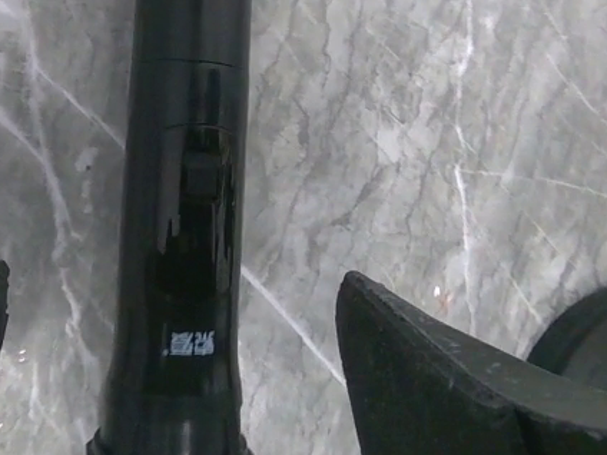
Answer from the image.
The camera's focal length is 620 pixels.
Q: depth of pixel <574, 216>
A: around 10.3 in
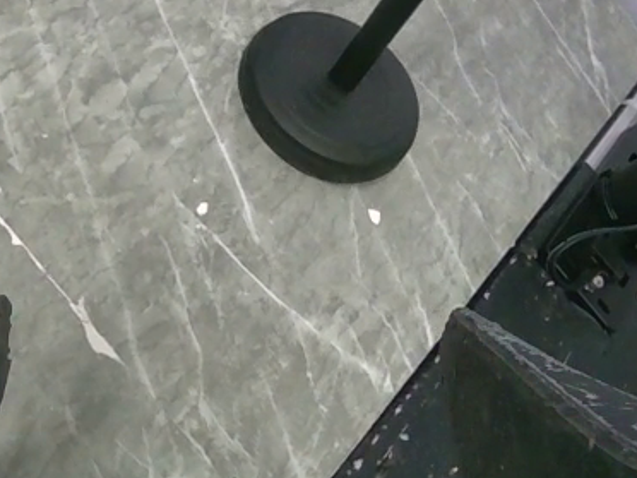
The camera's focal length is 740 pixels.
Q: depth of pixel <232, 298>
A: around 13.8 in
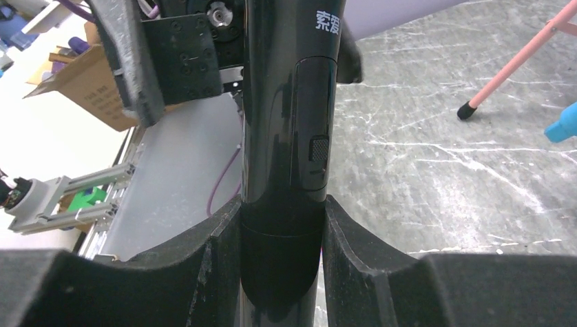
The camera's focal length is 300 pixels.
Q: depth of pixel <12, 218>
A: around 39.8 in
